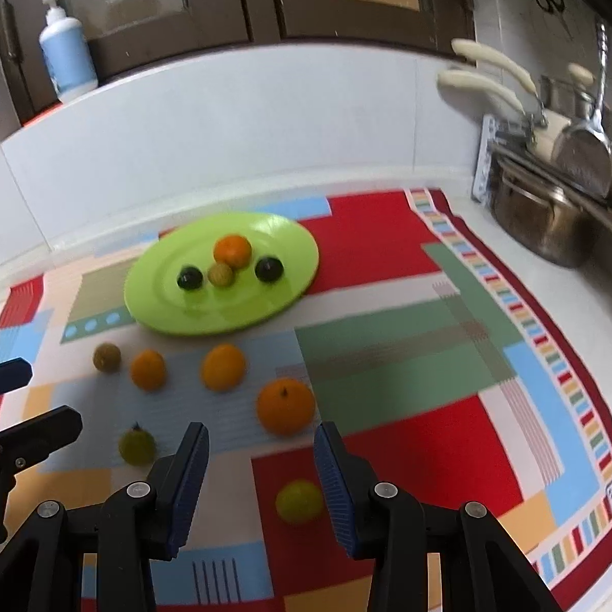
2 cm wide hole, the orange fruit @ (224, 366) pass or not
No
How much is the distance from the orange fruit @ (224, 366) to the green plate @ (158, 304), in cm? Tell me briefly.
I get 13 cm.
